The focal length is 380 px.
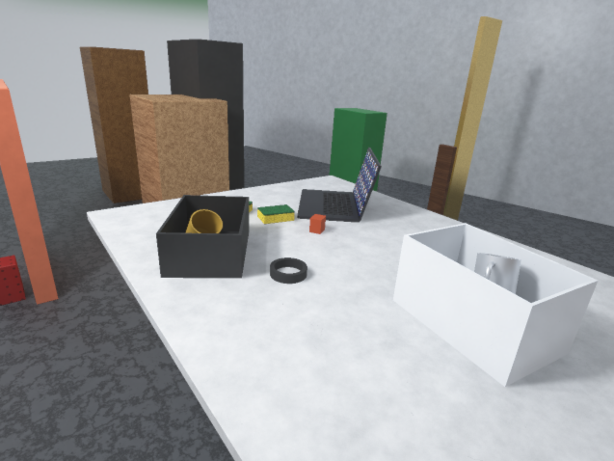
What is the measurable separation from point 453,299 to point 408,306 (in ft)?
0.452

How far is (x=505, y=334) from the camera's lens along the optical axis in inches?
25.85

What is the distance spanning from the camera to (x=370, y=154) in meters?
1.500

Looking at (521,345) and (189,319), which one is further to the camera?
(189,319)

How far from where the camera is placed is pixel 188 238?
91.2 centimetres

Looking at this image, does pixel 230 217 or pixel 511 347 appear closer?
pixel 511 347

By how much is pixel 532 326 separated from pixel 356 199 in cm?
95.9

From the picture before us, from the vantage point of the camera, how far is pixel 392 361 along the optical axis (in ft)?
2.354

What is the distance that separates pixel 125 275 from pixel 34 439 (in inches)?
30.95

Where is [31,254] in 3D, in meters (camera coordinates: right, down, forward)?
(-1.330, 0.113, 1.832)

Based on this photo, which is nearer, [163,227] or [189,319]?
[189,319]

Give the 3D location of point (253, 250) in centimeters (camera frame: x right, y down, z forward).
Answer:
(-15.9, 5.8, 111.8)

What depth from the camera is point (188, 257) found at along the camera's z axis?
93.2 centimetres

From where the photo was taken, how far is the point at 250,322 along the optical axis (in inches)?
31.56

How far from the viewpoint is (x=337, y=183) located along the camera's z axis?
1.830 metres

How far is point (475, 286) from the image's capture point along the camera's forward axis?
697 millimetres

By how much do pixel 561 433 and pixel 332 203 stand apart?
3.446 feet
